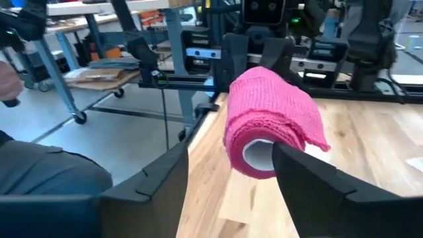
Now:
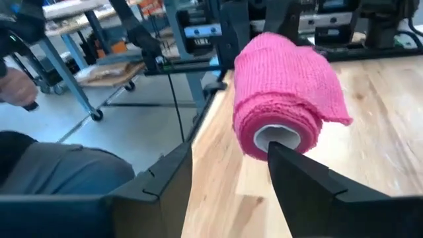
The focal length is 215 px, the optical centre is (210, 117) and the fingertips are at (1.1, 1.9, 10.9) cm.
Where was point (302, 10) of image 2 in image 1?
[294, 53]
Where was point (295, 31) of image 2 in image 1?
[286, 69]
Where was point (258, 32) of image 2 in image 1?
[254, 64]
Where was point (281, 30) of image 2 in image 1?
[274, 66]
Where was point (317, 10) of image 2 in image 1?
[307, 55]
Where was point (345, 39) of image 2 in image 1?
[329, 83]
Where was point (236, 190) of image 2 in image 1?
[219, 214]
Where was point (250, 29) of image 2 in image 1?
[247, 60]
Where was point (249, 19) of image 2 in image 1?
[247, 51]
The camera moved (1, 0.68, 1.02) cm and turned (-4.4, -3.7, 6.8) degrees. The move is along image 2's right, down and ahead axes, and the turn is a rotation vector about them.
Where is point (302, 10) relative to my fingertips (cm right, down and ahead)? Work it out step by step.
Match in image 1: (294, 53)
Lens distortion: small
Without the rotation = (294, 53) rotated by (4.4, 3.7, -6.8) degrees = (303, 22)
Parallax in y = 22 - 10 = 12 px
Pixels from centre = 22 - 117 = -95 px
Depth = (focal length * move down - pixels from centre * move ahead) / parallax = (215 * 0.68 - (-95) * 1.02) / 12 = (146.2 - (-96.9)) / 12 = 243.1 / 12 = 20.3 cm
Right of the camera ~ 8.7 cm
Down from the camera ~ -10.3 cm
Offset = (right, down, depth) - fingertips = (8.7, -10.3, 20.3) - (1.1, 1.9, 10.9) = (7.6, -12.2, 9.4) cm
Would closing now pinch that exact spot? no
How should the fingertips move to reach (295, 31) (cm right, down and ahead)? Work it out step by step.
Match in image 1: (286, 69)
Lens distortion: small, but the point shifts too little to triangulate reliably
Depth by eye ~ 20.7 cm
Right of the camera = (x - centre x) * depth / focal length = (295 - 210) * 20.7 / 215 = 8.2 cm
Down from the camera = (y - centre y) * depth / focal length = (31 - 117) * 20.7 / 215 = -8.3 cm
Offset = (right, down, depth) - fingertips = (8.2, -8.3, 20.7) - (1.1, 1.9, 10.9) = (7.1, -10.2, 9.8) cm
Would closing now pinch that exact spot? no
